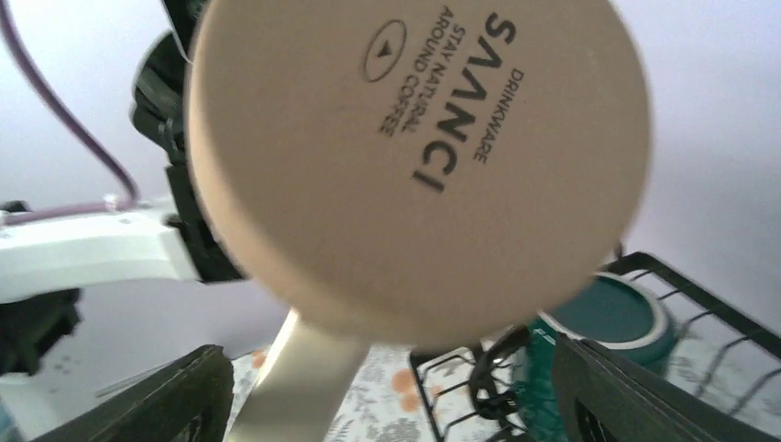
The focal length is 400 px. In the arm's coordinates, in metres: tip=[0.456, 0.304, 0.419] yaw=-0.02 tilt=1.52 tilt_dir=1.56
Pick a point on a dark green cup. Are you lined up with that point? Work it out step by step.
Dark green cup: pixel (616, 315)
Spot straight below the gripper: below the image
Offset right in the image: about 0.095 m
Offset up in the image: about 0.106 m
Image right, in the arm's axes = (cos(yaw), sin(yaw)) = (cos(-0.02), sin(-0.02)) = (1.000, -0.020)
Image up, in the arm's axes = (-sin(yaw), cos(yaw)) = (0.020, 1.000)
Move = offset right * image right + offset up * image up = 0.095 * (1.000, -0.020) + 0.106 * (0.020, 1.000) = (0.097, 0.104) m
Target = tip + move = (0.456, 0.304) + (0.097, 0.104) = (0.553, 0.408) m
Length of the move = sqrt(0.097^2 + 0.104^2) = 0.142 m
Lined up (within 0.02 m)? 0.142 >= 0.02, so no
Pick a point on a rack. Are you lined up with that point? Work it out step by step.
Rack: pixel (638, 266)
Spot straight below the gripper: below the image
Offset right in the image: about 0.146 m
Offset up in the image: about 0.186 m
Image right, in the arm's axes = (cos(yaw), sin(yaw)) = (cos(-0.02), sin(-0.02)) = (1.000, -0.020)
Image up, in the arm's axes = (-sin(yaw), cos(yaw)) = (0.020, 1.000)
Move = offset right * image right + offset up * image up = 0.146 * (1.000, -0.020) + 0.186 * (0.020, 1.000) = (0.150, 0.183) m
Target = tip + move = (0.456, 0.304) + (0.150, 0.183) = (0.606, 0.487) m
Length of the move = sqrt(0.150^2 + 0.183^2) = 0.237 m
Lined up (within 0.02 m)? 0.237 >= 0.02, so no
